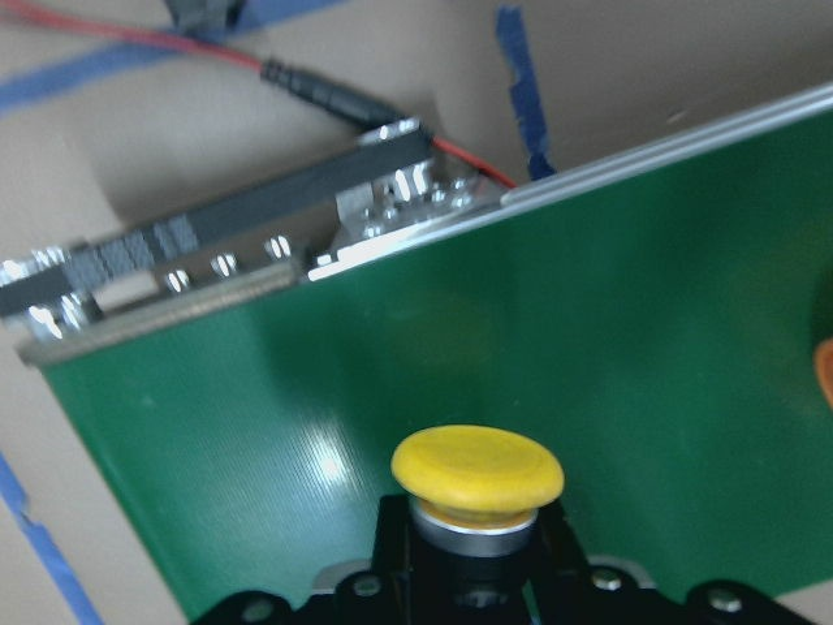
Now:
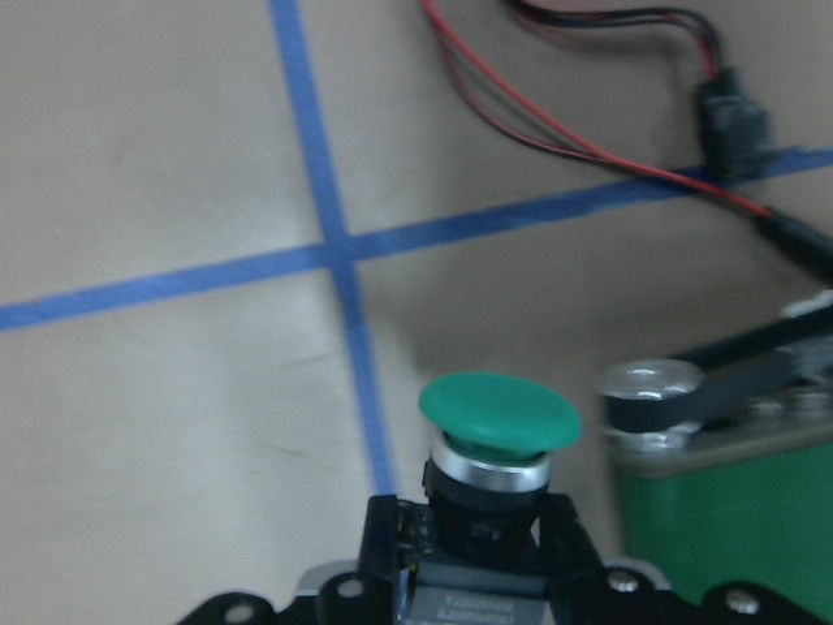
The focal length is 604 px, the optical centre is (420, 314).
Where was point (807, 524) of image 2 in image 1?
[233, 402]
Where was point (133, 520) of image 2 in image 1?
out of view
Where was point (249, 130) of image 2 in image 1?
out of view
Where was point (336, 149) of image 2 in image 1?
out of view
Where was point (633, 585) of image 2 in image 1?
on the gripper
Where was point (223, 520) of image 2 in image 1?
out of view
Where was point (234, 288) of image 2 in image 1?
out of view
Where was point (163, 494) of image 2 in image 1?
out of view
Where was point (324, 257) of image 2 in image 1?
out of view
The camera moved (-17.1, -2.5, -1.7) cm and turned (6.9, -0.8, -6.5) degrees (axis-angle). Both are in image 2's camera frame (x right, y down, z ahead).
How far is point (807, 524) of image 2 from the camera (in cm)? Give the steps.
Same point in image 1: (233, 402)
Lens distortion: small
Corrected for the turn = (233, 402) rotated by (-6.9, 0.8, 6.5) degrees = (225, 455)
Shift in x = 225 − 807 = -582 px
Pixels from centre = 225 − 420 = -195 px
Depth = (focal length × move right − pixels from centre × move ahead) / shift = (604 × (-17.1) − (-195) × (-1.7)) / (-582) = (-10328.4 − 331.5) / (-582) = -10659.9 / (-582) = 18.3 cm
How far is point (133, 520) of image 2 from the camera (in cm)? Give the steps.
Same point in image 1: out of view, so can't triangulate
Depth ≈ 25.7 cm
